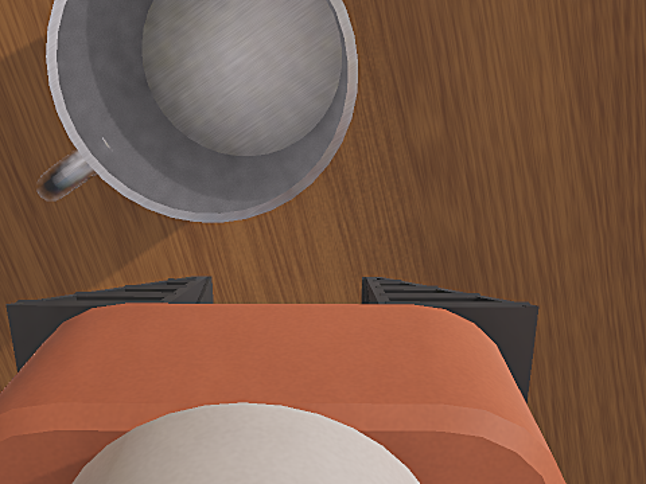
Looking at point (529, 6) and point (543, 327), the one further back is point (543, 327).
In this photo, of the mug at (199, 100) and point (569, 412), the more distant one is point (569, 412).
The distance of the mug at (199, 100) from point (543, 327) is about 0.198 m.
